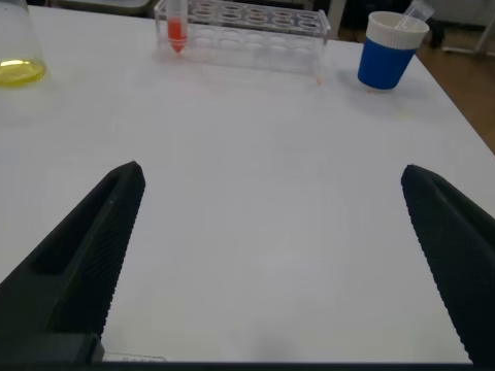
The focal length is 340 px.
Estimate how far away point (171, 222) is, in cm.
28.5
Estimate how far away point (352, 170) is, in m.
0.357
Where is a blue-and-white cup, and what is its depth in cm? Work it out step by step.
Position in the image: (391, 45)
Edge pixels: (364, 46), (411, 56)
Size in pixels = √((411 − 364)² + (56 − 46)²) = 48 px
Physical size ≈ 6.3 cm
Depth = focal length × physical size / size in pixels = 340 × 6.3 / 48 = 44.6 cm
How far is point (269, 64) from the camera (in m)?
0.503
